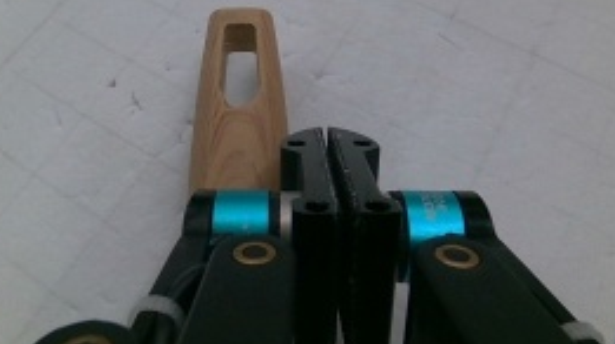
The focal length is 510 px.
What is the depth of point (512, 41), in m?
0.144
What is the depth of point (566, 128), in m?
0.132
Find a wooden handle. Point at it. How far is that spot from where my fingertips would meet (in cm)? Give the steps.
Where the fingertips would meet: pixel (319, 182), depth ≈ 11.4 cm
Wooden handle: pixel (239, 133), depth ≈ 9.9 cm
Forward = object depth − fingertip depth = 9.9 − 11.4 = -1.5 cm
Right of the fingertips ≈ -1.7 cm
Down from the fingertips ≈ -1.0 cm
Total distance = √(forward² + right² + down²) = √((-1.5)² + (-1.7)² + (-1.0)²) = 2.5 cm
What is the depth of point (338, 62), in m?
0.143
